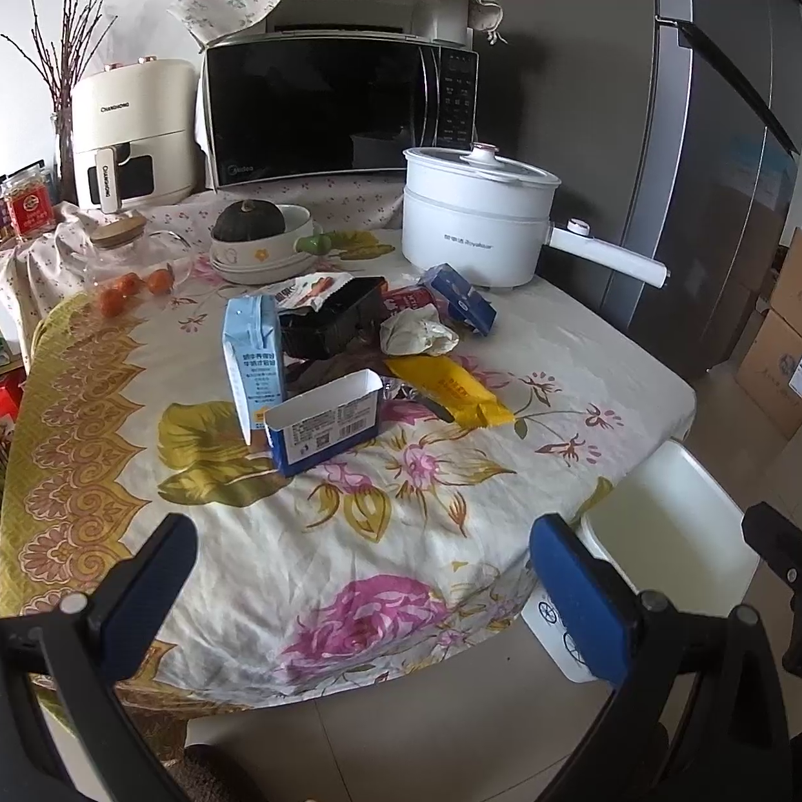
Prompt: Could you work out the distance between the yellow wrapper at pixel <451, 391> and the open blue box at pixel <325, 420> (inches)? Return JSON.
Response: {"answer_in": 5.1}

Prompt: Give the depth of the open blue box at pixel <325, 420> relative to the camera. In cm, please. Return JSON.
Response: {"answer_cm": 28.4}

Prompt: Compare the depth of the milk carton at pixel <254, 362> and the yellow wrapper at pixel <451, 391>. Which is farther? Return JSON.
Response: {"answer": "yellow wrapper"}

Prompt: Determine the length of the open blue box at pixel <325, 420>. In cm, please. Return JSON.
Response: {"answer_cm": 9.3}

